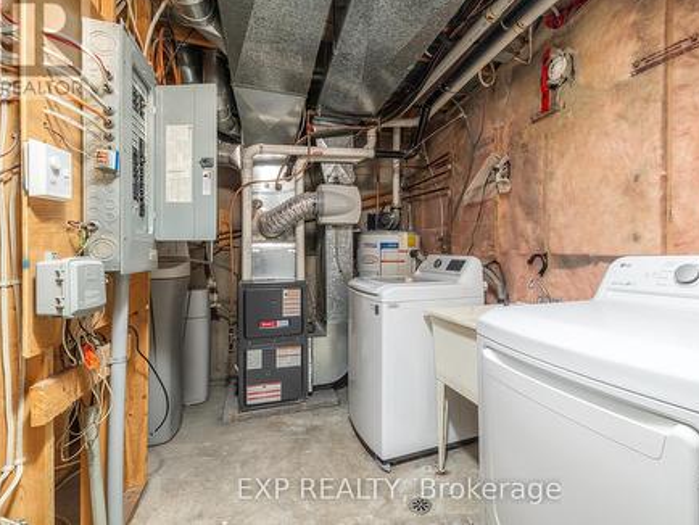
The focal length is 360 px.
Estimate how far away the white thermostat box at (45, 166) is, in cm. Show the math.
Opposite edges: (47, 143), (47, 199)
Actual size ~ 14.5 cm
Apparent size = 199 - 143 = 56 px
Distance from the camera = focal length * actual size / apparent size = 360 * 14.5 / 56 = 93.2 cm
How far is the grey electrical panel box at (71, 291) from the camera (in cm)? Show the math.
Opposite edges: (35, 287), (106, 287)
Actual size ~ 18.7 cm
Apparent size = 106 - 35 = 71 px
Distance from the camera = focal length * actual size / apparent size = 360 * 18.7 / 71 = 94.8 cm
